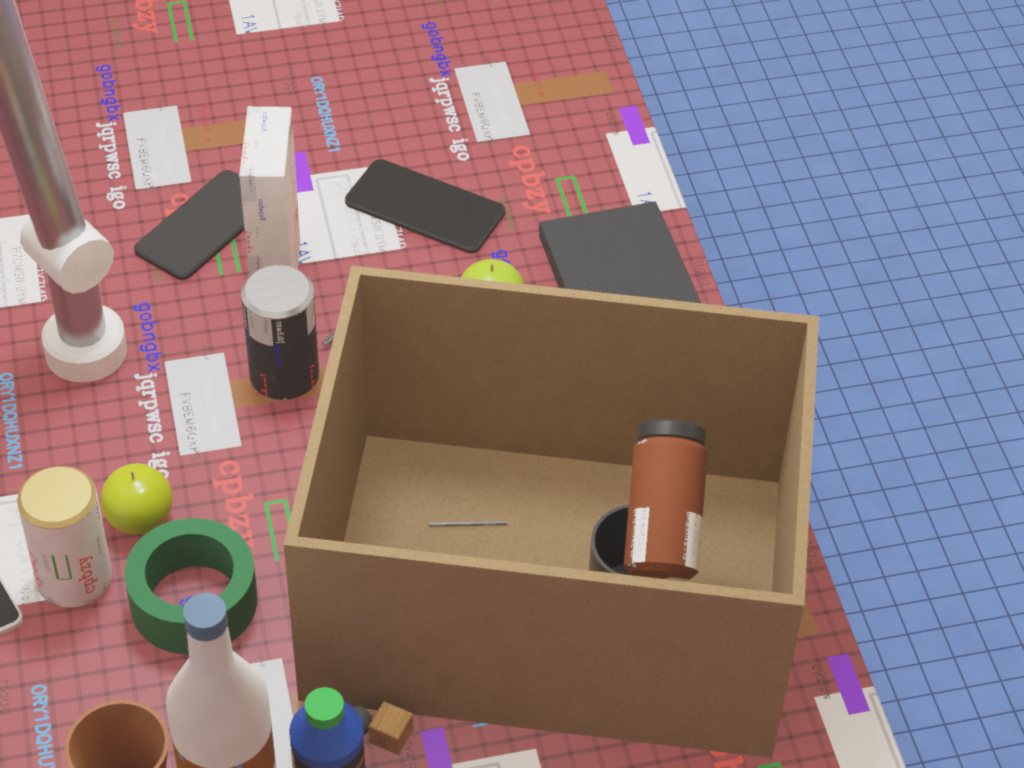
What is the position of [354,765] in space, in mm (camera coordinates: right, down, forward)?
(-125, 303, 1763)

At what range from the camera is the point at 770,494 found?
2.026 metres

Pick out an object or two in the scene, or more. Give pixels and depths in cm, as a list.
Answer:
- can (280, 332): 201.3 cm

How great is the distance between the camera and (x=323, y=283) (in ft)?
7.185

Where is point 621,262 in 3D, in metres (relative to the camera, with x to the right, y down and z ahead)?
(0.108, -0.120, 2.187)

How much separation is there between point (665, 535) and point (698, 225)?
1500 mm

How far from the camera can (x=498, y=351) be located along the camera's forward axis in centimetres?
194.8

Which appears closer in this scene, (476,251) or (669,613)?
(669,613)

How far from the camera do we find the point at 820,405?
303.1 cm

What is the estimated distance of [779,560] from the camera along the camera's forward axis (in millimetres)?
1896

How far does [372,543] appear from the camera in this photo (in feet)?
6.496

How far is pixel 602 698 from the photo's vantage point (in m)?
1.813

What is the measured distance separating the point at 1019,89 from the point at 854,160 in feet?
1.053

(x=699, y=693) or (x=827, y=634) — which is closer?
(x=699, y=693)

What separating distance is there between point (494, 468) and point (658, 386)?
0.600ft

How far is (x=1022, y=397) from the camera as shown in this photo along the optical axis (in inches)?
120.03

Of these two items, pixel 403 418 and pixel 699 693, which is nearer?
pixel 699 693

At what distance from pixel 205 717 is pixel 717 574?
0.537 m
